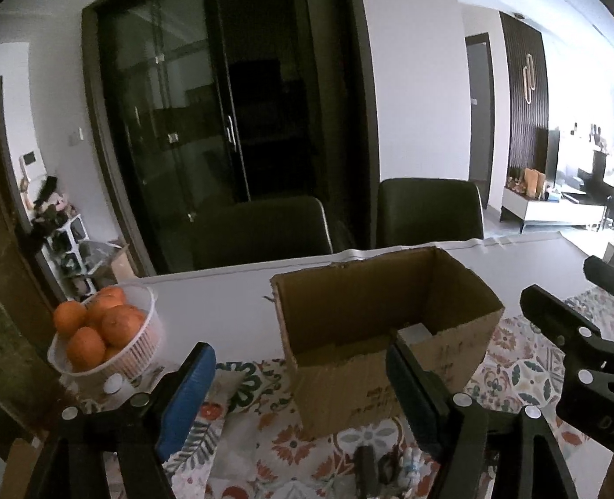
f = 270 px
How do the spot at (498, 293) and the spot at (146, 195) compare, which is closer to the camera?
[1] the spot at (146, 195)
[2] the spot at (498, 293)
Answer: 2
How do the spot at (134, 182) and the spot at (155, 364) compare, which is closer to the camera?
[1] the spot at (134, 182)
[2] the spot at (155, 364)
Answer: 2
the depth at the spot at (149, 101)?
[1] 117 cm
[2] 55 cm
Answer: 1
